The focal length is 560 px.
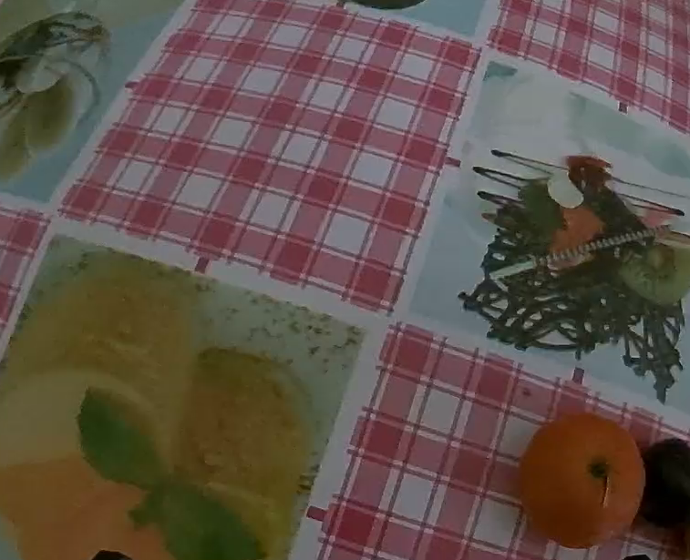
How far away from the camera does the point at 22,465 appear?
14.8 centimetres

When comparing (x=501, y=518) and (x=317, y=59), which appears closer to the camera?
(x=501, y=518)

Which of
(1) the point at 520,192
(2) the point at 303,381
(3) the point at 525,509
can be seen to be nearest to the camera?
(3) the point at 525,509

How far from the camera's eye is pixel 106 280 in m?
0.172

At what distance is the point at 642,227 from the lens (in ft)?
0.605

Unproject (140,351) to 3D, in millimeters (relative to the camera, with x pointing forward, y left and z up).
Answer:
(163, 63, -20)

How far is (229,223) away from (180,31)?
10.0cm

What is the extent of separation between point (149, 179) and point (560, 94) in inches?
6.22

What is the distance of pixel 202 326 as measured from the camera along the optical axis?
0.547 ft

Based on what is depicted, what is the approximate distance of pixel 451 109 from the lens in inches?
7.85

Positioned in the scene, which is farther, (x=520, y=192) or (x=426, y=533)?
(x=520, y=192)

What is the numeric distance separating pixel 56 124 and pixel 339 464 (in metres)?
0.169

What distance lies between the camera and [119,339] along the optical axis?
0.165 meters

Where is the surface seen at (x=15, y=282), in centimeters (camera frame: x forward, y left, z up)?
(17.1, 11.4, 0.4)

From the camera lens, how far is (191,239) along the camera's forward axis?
177mm

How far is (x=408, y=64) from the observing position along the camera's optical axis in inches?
8.15

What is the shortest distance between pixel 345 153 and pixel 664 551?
17.0 cm

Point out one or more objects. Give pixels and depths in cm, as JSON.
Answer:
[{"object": "checked tablecloth", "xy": [266, 114], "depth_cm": 19.7}]
